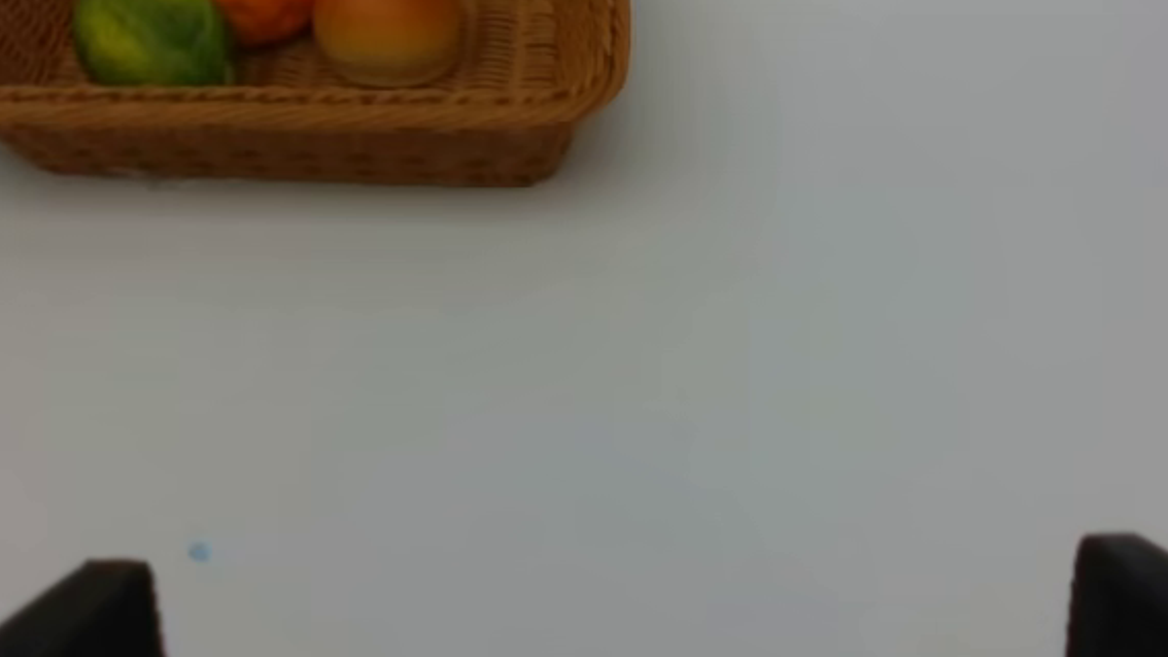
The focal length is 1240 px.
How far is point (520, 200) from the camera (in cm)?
55.0
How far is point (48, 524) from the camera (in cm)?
43.7
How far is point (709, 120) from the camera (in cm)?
58.7
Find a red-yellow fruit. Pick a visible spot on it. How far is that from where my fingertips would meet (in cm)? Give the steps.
Where the fingertips would meet: at (620, 613), depth ~ 12.0 cm
Red-yellow fruit: at (390, 17), depth ~ 55.1 cm
Ahead = object depth - fingertip depth = 55.1 - 12.0 = 43.1 cm
Right of the fingertips ~ -8.5 cm
Down from the fingertips ~ -15.3 cm
Distance = sqrt(ahead**2 + right**2 + down**2) = sqrt(43.1**2 + (-8.5)**2 + (-15.3)**2) = 46.5 cm
